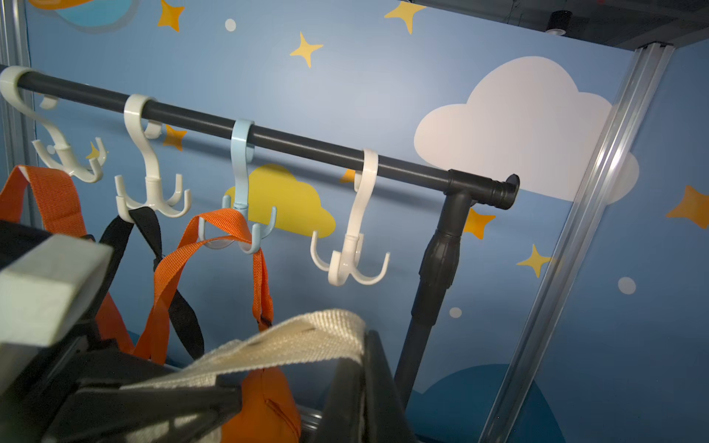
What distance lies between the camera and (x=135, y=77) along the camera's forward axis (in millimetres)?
521

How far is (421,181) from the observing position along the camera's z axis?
23.9 cm

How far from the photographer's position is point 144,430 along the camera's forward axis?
0.431 feet

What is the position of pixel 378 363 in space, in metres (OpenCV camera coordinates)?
(0.008, 0.043, 0.077)

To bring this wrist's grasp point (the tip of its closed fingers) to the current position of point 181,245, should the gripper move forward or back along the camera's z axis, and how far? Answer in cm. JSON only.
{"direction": "forward", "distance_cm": 16.8}

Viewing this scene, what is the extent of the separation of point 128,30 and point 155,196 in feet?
1.489

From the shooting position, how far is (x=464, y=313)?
1.796 ft

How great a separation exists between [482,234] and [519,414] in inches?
14.99

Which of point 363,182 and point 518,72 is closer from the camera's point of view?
point 363,182

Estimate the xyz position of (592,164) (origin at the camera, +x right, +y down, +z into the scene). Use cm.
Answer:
(44.5, -8.3, 46.2)

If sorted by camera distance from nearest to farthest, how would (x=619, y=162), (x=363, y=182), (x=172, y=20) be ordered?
1. (x=363, y=182)
2. (x=619, y=162)
3. (x=172, y=20)

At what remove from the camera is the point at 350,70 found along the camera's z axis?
48.0cm

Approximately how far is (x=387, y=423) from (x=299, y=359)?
65 mm

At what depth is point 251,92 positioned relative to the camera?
0.508m

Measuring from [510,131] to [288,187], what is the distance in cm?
45.5

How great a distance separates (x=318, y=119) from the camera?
0.505 metres

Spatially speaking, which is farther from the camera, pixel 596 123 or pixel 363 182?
pixel 596 123

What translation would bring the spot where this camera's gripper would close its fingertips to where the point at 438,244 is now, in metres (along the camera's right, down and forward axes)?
(0.086, -0.021, 0.158)

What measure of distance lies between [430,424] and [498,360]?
9.15 inches

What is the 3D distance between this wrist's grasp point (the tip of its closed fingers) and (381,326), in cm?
53.1

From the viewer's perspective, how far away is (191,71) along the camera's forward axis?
20.05 inches

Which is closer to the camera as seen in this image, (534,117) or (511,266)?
(534,117)

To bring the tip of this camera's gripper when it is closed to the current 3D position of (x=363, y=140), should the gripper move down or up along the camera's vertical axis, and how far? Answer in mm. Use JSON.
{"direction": "up", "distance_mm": 186}

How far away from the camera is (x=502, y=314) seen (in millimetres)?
536

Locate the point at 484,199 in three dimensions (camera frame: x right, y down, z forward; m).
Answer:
(0.125, -0.011, 0.237)

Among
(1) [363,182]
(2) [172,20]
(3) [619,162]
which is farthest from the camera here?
(2) [172,20]

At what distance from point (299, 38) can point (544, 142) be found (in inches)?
19.72
